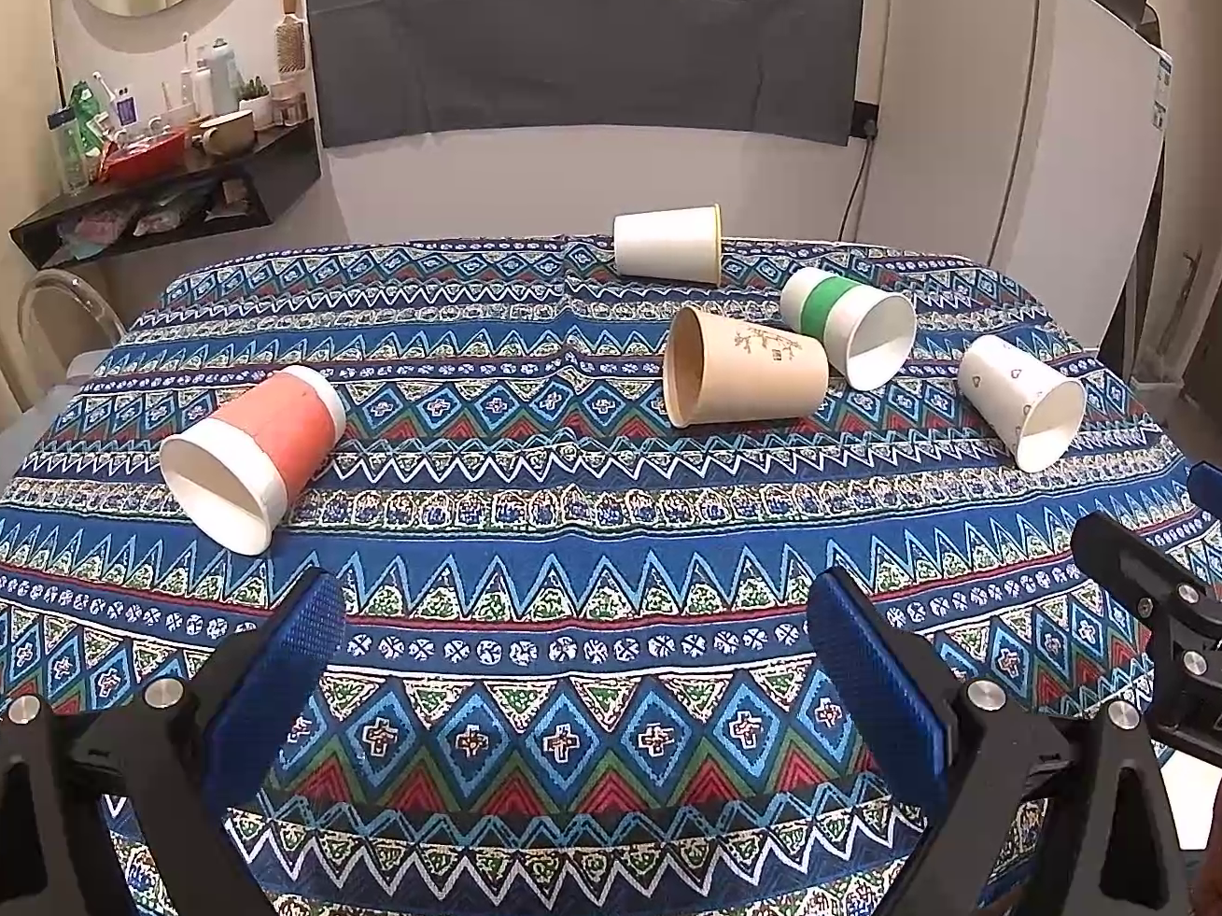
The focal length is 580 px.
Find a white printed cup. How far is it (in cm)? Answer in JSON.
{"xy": [1023, 397], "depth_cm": 29.0}
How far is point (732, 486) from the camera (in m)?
0.306
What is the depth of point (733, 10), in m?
0.931
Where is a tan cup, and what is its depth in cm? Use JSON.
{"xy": [743, 375], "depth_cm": 30.8}
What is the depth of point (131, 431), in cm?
33.0
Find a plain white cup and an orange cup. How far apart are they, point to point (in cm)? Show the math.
Plain white cup: at (668, 243), depth ≈ 46.7 cm
Orange cup: at (253, 443), depth ≈ 24.0 cm
Difference across the image ≈ 27.9 cm
Depth difference = 46.7 − 24.0 = 22.7 cm
Total distance = √(difference across the image² + depth difference²) = √(27.9² + 22.7²) = 36.0 cm
